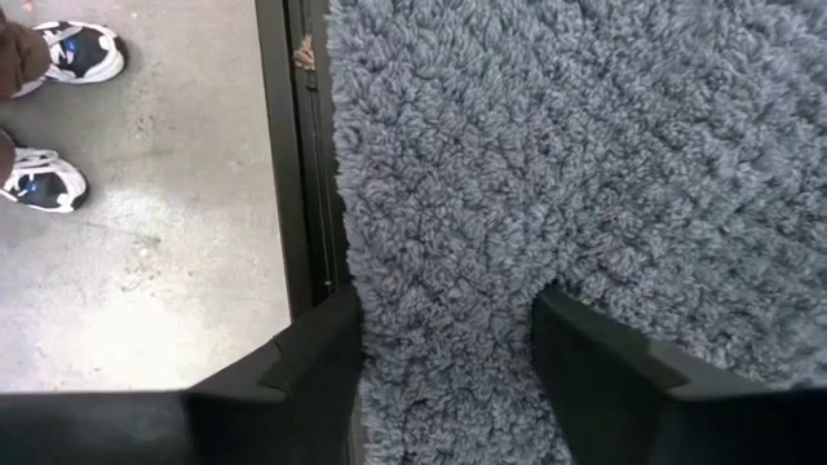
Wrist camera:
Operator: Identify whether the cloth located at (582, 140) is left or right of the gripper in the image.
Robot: right
